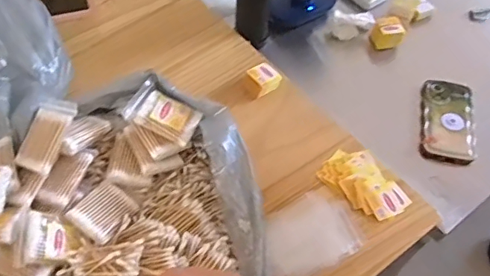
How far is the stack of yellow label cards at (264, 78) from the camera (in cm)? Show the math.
Edge pixels: (249, 89), (279, 73)
Physical size ≈ 5.6 cm
Size in pixels = √((279 - 249)² + (89 - 73)²) = 34 px
Focal length ≈ 490 px
Distance = focal length · physical size / size in pixels = 490 · 5.6 / 34 = 80.7 cm
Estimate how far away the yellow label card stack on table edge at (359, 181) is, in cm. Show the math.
Edge pixels: (333, 153), (396, 216)
Physical size ≈ 12.8 cm
Size in pixels = √((396 - 333)² + (216 - 153)²) = 89 px
Distance = focal length · physical size / size in pixels = 490 · 12.8 / 89 = 70.5 cm
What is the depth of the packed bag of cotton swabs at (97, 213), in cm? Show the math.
Edge pixels: (122, 188), (81, 233)
Physical size ≈ 7.1 cm
Size in pixels = √((122 - 81)² + (233 - 188)²) = 61 px
Distance = focal length · physical size / size in pixels = 490 · 7.1 / 61 = 57.0 cm
